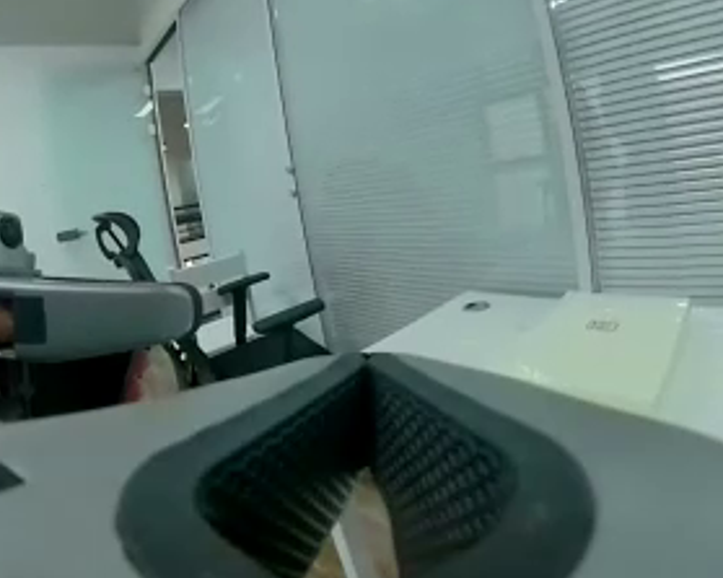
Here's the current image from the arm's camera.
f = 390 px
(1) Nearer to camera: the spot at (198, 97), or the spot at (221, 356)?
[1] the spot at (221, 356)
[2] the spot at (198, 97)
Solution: [1]
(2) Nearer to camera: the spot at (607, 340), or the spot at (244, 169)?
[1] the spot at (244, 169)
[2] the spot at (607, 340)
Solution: [2]
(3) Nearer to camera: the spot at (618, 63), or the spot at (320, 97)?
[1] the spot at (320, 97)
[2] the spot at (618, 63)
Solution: [2]
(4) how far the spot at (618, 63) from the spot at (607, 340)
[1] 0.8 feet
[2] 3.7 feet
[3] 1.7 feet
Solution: [3]
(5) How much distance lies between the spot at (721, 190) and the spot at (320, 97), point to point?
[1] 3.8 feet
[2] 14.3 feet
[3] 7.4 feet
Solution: [1]
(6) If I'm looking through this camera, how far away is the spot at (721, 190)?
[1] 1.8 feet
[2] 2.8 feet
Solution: [1]
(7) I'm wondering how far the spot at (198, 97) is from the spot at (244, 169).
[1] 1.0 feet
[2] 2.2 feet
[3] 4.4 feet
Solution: [2]
